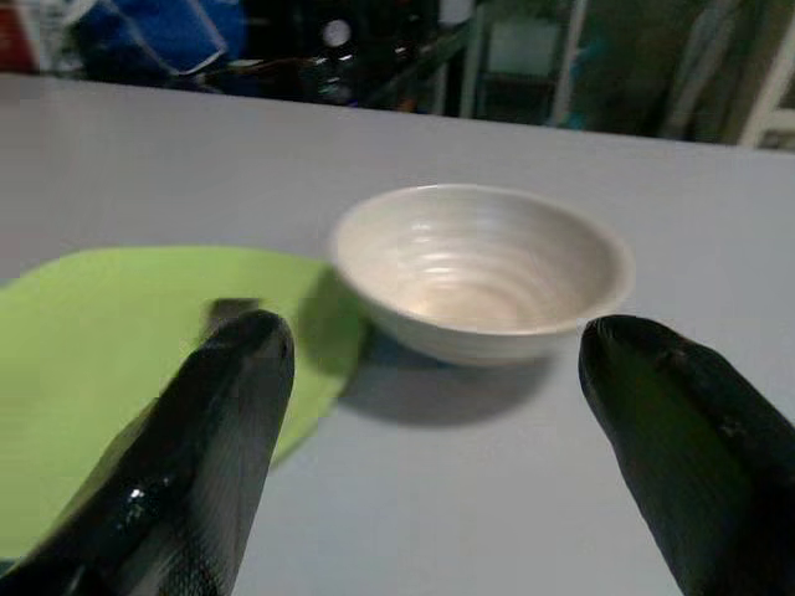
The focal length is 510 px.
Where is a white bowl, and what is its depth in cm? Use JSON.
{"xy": [482, 266], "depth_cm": 31.3}
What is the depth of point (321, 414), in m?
0.233
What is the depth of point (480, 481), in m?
0.203
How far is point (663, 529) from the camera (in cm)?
7.6
